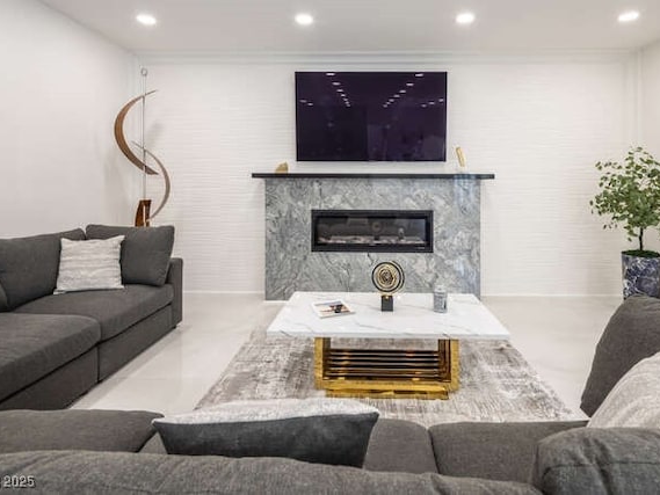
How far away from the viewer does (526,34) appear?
4.63 meters

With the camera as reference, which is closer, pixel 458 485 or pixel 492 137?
pixel 458 485

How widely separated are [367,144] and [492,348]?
2.78m

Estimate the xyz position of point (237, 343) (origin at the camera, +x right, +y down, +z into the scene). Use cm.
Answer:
(-73, 76, 374)

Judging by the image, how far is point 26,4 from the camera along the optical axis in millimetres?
3828

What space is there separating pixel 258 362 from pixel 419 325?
3.93 feet

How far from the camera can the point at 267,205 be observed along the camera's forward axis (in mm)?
5287

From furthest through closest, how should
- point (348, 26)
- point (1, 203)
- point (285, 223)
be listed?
1. point (285, 223)
2. point (348, 26)
3. point (1, 203)

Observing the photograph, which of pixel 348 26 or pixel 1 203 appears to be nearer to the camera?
pixel 1 203

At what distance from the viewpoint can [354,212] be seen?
5.29 m

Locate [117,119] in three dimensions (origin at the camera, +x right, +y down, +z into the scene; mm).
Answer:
(-2132, -1283, 4813)

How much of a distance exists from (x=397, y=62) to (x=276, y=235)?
2386mm

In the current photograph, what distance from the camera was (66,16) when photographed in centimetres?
435

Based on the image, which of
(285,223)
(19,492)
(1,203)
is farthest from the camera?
(285,223)

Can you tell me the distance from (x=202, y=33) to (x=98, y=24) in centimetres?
97

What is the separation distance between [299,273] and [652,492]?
472 centimetres

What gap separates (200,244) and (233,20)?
8.19ft

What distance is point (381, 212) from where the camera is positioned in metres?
5.27

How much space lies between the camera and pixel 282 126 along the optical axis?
551cm

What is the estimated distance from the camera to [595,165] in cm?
524

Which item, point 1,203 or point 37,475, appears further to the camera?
point 1,203

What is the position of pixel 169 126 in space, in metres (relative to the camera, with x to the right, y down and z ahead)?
(-1.86, -1.41, 5.57)

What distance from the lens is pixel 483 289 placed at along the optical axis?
5494 mm
